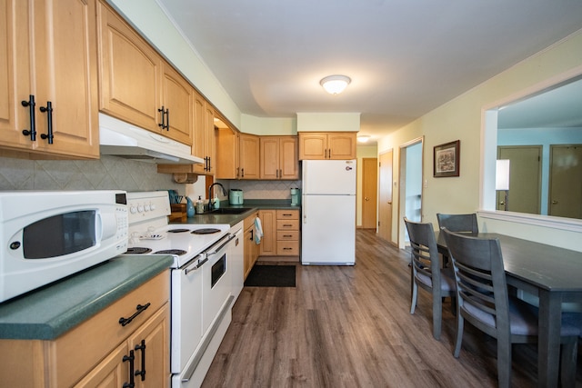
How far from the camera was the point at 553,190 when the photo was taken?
399cm

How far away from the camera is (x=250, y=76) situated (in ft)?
8.21

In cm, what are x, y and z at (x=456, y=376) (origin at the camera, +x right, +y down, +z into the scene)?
(108, 119, 152)

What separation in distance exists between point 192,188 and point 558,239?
3.43 metres

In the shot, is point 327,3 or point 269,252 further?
point 269,252

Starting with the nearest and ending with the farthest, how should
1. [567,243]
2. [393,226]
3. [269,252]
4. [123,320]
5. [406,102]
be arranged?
[123,320]
[567,243]
[406,102]
[269,252]
[393,226]

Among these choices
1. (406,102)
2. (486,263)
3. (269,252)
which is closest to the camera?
(486,263)

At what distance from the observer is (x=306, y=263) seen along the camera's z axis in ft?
12.1

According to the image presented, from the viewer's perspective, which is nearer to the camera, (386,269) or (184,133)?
(184,133)

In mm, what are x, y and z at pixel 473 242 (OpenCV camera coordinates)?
(1074, 284, 1383)

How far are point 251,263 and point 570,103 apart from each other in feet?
14.7

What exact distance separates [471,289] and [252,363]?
1.54 metres

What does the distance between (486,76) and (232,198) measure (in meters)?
3.64

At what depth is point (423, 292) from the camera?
275 cm

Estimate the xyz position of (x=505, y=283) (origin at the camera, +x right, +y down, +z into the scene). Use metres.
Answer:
(1.19, 0.50, 1.30)

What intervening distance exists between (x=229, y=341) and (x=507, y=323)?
6.05 ft

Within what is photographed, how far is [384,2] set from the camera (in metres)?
1.48

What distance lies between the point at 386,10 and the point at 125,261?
211 centimetres

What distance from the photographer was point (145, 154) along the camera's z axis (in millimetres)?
1369

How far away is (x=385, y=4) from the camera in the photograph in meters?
1.50

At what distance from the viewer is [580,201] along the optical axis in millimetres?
3936

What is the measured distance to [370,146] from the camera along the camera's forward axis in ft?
22.0

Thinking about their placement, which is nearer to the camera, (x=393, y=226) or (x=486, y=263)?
(x=486, y=263)
